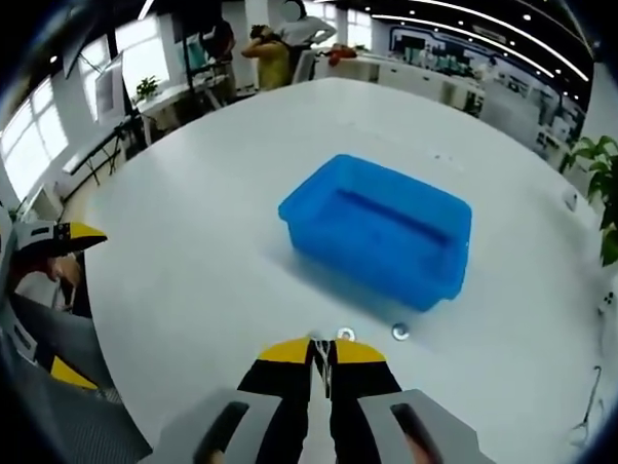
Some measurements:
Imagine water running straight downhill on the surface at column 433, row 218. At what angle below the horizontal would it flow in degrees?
80
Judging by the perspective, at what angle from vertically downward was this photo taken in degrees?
40
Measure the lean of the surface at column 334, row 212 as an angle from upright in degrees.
86
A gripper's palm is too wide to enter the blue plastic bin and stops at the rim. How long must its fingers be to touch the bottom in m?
0.049
